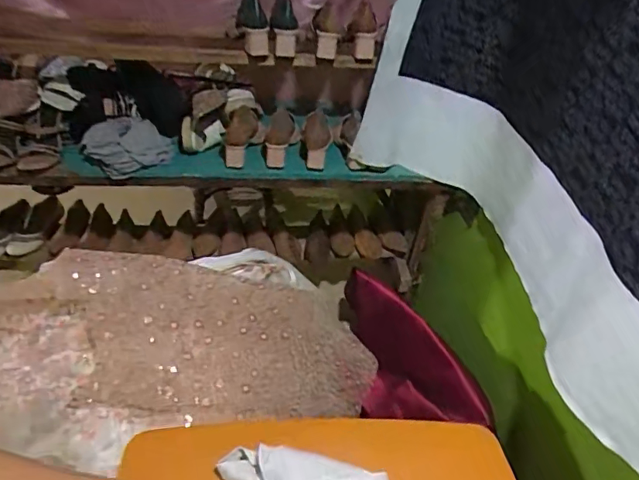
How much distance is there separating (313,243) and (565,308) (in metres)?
0.959

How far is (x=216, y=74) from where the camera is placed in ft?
4.762

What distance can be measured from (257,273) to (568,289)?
59.3cm

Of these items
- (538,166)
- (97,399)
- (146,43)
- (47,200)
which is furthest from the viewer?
(47,200)

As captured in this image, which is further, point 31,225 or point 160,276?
point 31,225

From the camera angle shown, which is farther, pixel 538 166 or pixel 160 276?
pixel 538 166

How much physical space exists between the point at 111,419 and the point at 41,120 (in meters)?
0.887

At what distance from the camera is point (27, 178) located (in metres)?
1.294

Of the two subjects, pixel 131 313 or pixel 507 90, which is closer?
pixel 131 313

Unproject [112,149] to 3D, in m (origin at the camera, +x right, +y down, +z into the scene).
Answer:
(-0.504, -0.221, 1.295)

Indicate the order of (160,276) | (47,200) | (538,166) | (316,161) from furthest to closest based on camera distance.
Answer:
1. (47,200)
2. (316,161)
3. (538,166)
4. (160,276)

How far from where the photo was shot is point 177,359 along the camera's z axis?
0.840 metres

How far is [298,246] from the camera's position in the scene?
177.6 centimetres

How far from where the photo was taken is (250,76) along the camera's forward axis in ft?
4.775

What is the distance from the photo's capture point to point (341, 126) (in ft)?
5.279

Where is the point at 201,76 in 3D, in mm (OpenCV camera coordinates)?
(-310, -430, 1398)

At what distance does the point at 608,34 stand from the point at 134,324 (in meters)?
0.923

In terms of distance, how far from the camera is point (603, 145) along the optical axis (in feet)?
2.995

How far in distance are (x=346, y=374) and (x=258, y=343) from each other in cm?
27.8

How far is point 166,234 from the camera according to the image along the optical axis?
1.748 meters

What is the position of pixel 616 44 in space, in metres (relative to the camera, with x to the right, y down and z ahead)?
(0.494, -0.324, 0.883)

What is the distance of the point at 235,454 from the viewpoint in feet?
2.053

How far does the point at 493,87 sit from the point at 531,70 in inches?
4.02
